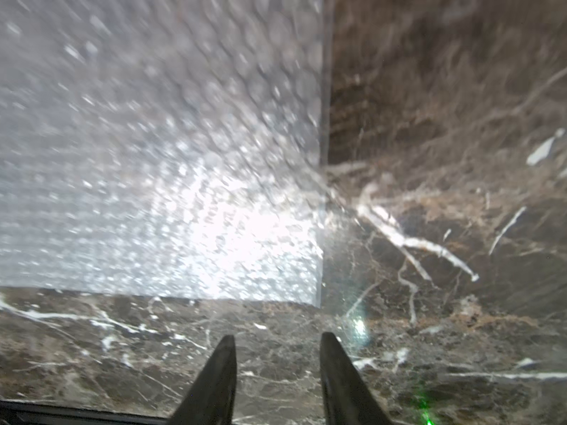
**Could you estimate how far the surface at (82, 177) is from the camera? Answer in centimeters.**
The surface at (82, 177) sits about 13.8 centimeters away.

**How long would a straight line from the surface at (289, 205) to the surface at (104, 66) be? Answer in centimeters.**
About 10.9 centimeters.

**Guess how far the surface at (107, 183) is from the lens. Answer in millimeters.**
The surface at (107, 183) sits about 138 millimeters away.

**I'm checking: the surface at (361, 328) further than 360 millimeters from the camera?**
No

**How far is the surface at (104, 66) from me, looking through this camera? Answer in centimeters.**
About 11.0 centimeters.

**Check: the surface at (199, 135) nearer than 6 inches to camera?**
Yes

